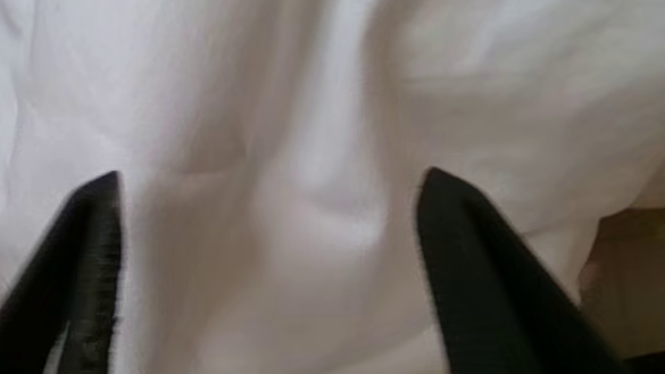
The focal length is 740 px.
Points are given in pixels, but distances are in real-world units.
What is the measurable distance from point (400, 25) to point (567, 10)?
35 mm

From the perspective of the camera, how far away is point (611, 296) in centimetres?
74.0

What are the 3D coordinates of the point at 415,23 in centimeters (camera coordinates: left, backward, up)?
(-1.6, -16.1, 3.4)

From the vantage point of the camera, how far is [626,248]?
745 mm

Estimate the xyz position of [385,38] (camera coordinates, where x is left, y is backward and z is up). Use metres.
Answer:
(-0.010, -0.158, 0.030)

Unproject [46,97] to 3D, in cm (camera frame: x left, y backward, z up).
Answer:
(5.8, -14.4, 1.8)

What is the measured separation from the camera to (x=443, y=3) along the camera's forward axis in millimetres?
161

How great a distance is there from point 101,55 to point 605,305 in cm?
68.7

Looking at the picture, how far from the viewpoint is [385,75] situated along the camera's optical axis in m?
0.16

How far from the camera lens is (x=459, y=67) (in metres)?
0.17

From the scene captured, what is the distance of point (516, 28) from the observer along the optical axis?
167 mm

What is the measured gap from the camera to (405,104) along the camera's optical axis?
16.9cm

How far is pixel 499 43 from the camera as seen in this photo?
167 mm

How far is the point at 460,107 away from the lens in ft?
0.57
